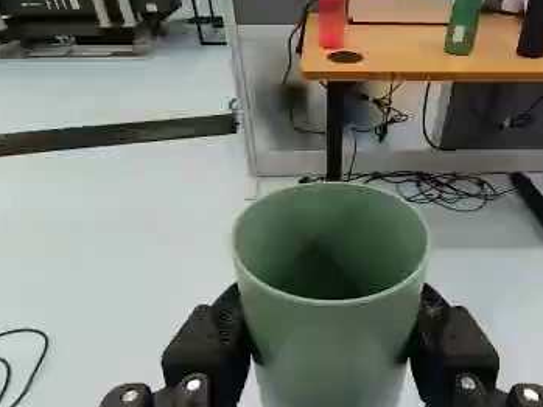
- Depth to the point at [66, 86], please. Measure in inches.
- 112.7 in
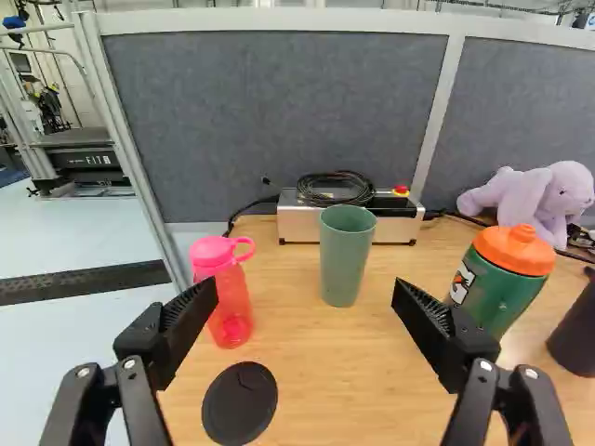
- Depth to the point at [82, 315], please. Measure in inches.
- 44.6 in
